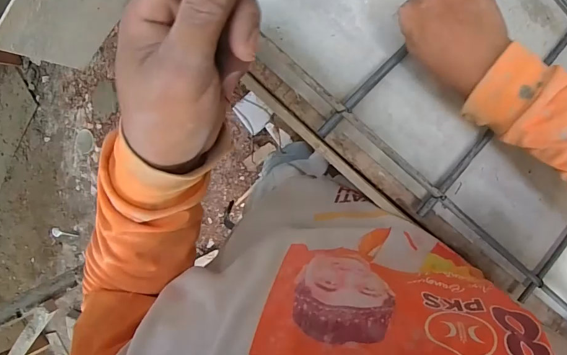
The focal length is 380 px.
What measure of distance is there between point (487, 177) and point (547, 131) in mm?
155

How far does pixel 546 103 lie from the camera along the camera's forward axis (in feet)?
0.66

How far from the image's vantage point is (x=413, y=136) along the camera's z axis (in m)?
0.36

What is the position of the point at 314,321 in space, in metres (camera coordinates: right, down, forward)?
(0.012, 0.072, 0.184)

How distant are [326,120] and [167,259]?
0.19m

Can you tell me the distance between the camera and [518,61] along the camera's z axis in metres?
0.21

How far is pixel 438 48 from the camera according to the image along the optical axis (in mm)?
244

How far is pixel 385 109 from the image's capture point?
356 mm

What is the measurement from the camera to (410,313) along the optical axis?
0.20 meters

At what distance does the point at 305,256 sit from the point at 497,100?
0.16m

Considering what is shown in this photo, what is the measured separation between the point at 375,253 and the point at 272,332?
0.13 m

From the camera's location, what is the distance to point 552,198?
346 millimetres

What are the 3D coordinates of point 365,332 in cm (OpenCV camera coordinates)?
(3.7, 7.8, 17.8)

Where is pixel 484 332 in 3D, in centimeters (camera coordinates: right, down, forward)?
(10.7, 9.1, 18.1)

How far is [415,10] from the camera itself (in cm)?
25.3

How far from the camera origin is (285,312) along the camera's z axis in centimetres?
19.0
